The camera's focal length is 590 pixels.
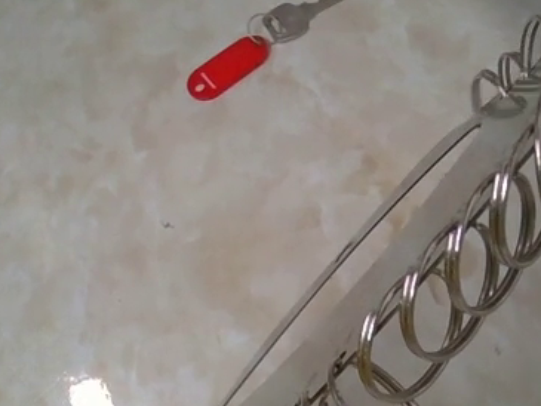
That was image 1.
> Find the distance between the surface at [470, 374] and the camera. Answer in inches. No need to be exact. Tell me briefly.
Approximately 9 in.
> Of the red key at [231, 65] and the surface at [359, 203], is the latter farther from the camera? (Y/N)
N.
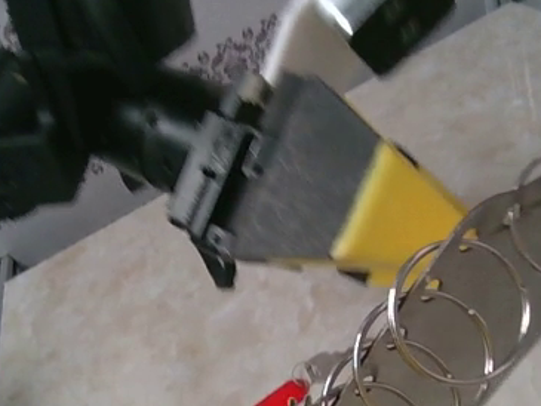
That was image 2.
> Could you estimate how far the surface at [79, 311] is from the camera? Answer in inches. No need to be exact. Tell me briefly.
23 in.
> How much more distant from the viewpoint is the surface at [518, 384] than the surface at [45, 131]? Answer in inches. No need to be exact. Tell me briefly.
My estimate is 3 in.
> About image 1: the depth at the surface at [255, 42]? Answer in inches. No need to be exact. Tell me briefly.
13 in from the camera.
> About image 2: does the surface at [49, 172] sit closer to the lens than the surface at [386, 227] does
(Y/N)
N.
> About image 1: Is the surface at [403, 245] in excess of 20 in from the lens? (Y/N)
N.
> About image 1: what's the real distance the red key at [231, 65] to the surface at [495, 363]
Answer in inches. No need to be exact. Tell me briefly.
Just about 8 in.
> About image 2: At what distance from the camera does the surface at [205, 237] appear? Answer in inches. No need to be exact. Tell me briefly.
The camera is 8 in from the surface at [205, 237].
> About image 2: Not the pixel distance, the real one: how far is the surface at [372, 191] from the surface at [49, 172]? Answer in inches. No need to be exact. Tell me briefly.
Best guess: 6 in.
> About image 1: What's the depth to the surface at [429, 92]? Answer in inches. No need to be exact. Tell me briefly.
Its depth is about 11 in.
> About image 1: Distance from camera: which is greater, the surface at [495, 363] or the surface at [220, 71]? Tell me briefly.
That would be the surface at [220, 71].
